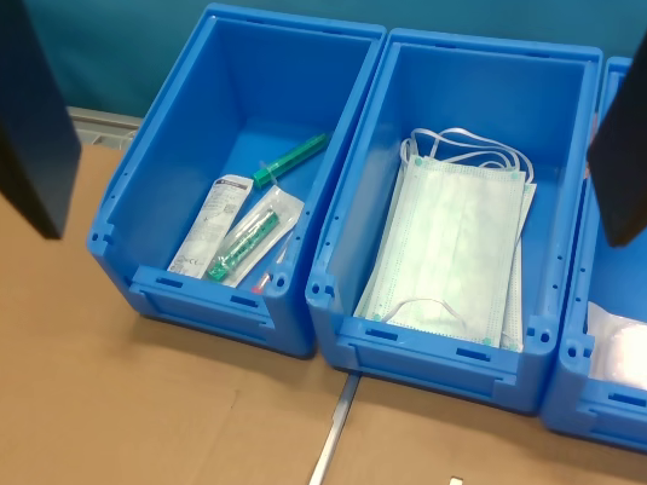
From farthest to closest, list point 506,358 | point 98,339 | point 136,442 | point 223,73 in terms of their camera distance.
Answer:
point 223,73, point 98,339, point 136,442, point 506,358

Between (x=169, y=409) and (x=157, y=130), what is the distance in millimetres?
205

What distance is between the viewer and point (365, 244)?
1.843 feet

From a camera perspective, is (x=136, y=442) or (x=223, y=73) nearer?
(x=136, y=442)

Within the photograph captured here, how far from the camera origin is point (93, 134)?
2.655ft

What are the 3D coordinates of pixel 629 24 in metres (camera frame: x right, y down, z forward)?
(0.264, -0.188, 0.655)

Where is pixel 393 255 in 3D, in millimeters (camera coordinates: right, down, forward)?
(54, 10, 574)

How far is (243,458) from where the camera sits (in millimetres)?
505

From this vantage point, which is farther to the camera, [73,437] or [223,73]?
[223,73]

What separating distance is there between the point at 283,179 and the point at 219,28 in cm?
13.8

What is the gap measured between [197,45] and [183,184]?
0.113 meters

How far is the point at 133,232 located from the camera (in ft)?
1.783

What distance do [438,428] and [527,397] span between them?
0.218 ft

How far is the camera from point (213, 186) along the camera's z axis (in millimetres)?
650

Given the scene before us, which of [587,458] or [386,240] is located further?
[386,240]

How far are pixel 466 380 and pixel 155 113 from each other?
29.8cm

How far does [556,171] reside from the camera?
617 millimetres

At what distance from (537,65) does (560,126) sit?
62mm

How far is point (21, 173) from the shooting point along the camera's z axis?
0.098 meters

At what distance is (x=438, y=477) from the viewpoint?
19.19 inches

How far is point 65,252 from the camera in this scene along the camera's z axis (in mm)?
651

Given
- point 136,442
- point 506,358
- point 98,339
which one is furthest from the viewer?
point 98,339

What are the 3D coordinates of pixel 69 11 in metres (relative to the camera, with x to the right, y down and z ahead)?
(-0.273, -0.249, 0.802)
